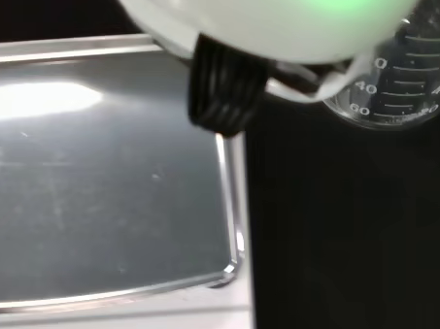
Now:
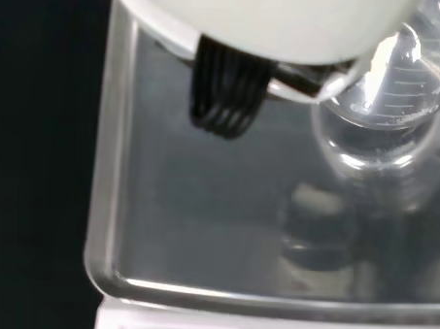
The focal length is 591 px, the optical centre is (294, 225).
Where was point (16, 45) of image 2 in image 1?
out of view
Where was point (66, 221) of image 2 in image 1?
out of view
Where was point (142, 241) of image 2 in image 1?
out of view
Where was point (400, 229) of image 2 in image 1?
[79, 258]
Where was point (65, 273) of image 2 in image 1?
out of view
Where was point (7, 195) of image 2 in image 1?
out of view
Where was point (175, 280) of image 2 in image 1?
out of view
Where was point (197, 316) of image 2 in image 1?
out of view
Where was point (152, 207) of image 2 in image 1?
out of view
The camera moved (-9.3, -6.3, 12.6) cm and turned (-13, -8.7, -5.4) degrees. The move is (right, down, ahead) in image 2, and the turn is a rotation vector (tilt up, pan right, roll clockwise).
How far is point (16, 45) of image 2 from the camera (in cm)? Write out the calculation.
Same point in image 1: out of view, so can't triangulate
Estimated depth ≈ 22.2 cm
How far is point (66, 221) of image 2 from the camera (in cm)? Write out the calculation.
Same point in image 1: out of view, so can't triangulate
Estimated depth ≈ 21.8 cm
